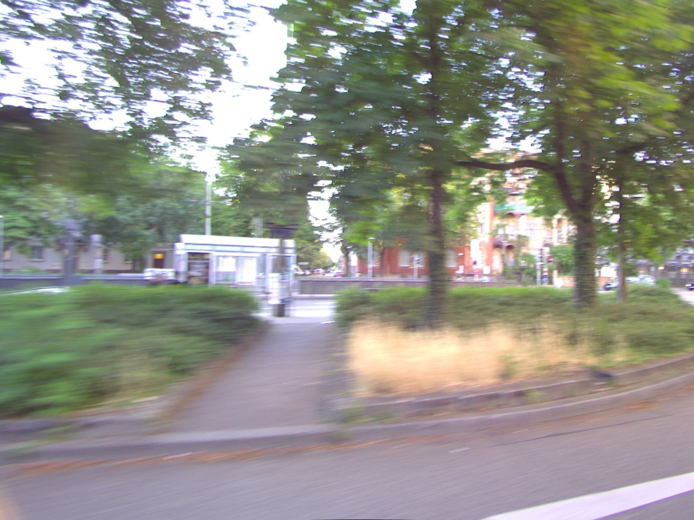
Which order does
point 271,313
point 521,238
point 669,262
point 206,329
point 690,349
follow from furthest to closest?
point 669,262, point 521,238, point 271,313, point 690,349, point 206,329

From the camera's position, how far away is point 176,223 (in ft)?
133

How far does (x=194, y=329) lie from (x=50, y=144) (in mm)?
5220

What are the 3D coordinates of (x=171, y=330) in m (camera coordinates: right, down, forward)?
(-2.48, 0.96, 6.16)

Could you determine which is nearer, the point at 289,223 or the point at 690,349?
the point at 289,223

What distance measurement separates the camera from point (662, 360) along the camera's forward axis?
6371 mm

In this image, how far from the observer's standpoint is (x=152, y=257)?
57305mm

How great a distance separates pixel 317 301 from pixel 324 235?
78.2 ft

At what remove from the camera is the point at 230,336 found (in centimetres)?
726

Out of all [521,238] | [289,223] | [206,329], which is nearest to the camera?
[289,223]

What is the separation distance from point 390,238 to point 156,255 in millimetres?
57454

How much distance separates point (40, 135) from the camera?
24.3ft

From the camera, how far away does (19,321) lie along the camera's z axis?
3.64 meters

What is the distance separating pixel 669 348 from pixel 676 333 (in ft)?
4.69

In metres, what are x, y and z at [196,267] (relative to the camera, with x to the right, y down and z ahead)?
(-6.96, 0.32, 20.14)

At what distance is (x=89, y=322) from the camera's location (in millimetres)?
5920

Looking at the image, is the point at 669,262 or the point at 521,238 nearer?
the point at 521,238

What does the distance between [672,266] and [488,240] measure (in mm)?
41786

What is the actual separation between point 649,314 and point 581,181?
3.20m

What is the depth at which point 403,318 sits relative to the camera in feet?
28.1

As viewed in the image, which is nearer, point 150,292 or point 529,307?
point 150,292

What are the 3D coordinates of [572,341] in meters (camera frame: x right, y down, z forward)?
(4.03, 1.40, 7.44)

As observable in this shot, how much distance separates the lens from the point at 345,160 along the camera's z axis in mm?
6746
